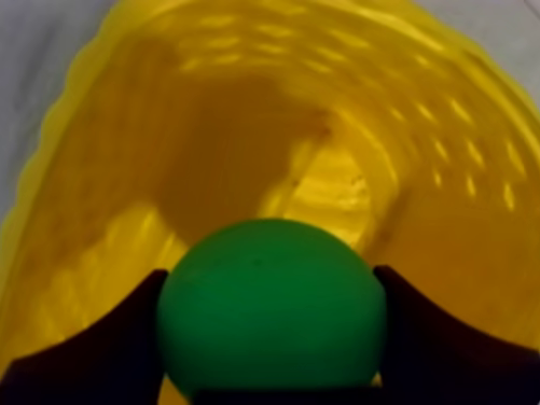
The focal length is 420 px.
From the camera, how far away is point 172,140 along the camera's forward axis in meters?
0.201

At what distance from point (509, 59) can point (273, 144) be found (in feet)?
0.526

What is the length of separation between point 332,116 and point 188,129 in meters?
0.072

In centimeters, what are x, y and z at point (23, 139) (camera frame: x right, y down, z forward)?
(-13.4, -3.4, 19.6)

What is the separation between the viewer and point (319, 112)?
0.203 m

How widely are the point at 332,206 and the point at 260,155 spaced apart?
0.146ft

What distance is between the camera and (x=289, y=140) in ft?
0.680

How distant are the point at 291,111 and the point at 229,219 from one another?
62 mm

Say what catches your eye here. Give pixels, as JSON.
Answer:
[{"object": "pear", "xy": [271, 313]}]

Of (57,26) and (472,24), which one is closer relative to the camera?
(57,26)

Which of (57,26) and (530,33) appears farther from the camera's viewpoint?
(530,33)

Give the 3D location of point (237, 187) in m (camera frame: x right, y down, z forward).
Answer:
(-0.016, -0.007, 0.208)

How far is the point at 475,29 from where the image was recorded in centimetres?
21.7

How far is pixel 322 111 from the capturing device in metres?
0.203

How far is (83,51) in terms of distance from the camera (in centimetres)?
19.0

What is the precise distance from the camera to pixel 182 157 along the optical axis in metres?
0.204

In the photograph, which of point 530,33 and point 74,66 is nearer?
point 74,66

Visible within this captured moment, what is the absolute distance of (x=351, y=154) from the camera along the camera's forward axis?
0.689 ft
